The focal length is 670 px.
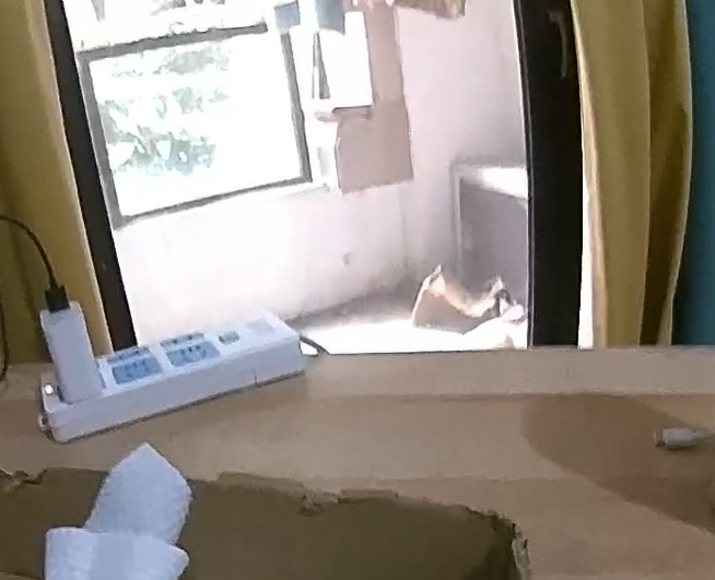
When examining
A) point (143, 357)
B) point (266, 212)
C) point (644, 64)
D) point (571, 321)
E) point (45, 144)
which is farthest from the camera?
point (266, 212)

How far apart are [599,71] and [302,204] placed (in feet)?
5.69

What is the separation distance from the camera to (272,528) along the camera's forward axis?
0.23 m

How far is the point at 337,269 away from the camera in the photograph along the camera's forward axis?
2614mm

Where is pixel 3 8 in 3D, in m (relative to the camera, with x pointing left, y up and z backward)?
(0.300, 0.279, -0.521)

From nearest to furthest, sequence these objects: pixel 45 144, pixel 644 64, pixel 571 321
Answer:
pixel 45 144
pixel 644 64
pixel 571 321

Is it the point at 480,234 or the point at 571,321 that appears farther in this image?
the point at 480,234

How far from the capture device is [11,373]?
0.54 m

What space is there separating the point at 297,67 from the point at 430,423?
2236mm

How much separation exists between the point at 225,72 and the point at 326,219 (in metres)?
0.67

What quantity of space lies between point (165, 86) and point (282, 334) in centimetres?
202.1

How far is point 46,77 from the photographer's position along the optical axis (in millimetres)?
566

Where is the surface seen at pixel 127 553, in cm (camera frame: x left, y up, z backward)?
(8.0, -9.0, -21.1)

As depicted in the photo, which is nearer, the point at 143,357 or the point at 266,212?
the point at 143,357

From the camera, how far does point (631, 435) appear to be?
37.5 cm

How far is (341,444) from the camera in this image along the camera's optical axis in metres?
0.39

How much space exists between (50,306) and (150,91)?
2023mm

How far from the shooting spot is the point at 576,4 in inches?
32.80

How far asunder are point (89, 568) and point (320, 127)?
241.6cm

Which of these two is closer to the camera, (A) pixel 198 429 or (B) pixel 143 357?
(A) pixel 198 429

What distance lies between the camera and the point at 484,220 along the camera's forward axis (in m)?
2.52

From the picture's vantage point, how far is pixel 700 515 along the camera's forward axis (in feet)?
0.98

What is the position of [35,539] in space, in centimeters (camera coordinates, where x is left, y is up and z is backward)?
(14.6, -11.0, -26.6)
